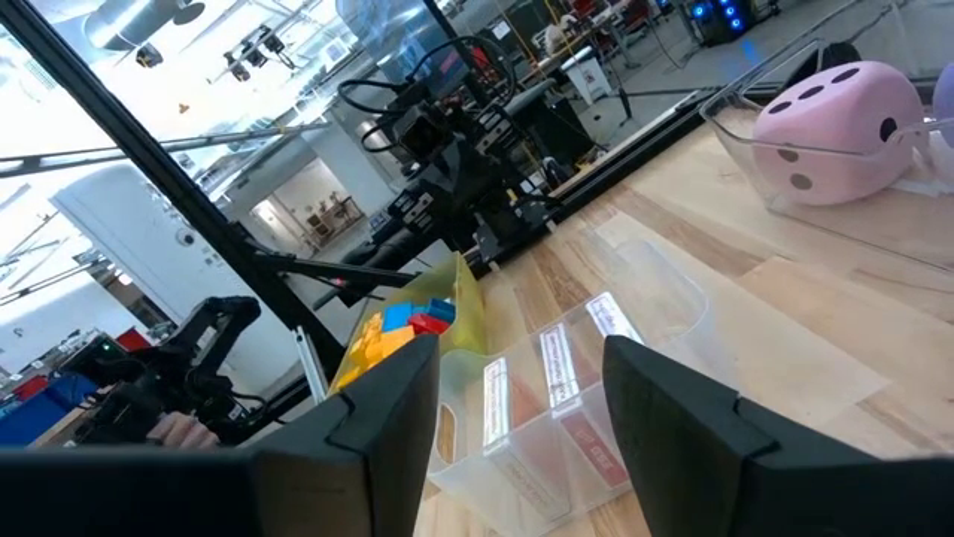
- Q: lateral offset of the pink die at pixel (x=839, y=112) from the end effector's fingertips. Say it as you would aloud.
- right: two hundred forty-three millimetres
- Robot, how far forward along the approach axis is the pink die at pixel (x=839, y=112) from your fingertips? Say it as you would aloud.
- two hundred fifty-nine millimetres
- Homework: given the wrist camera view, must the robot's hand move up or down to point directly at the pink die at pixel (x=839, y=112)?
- up
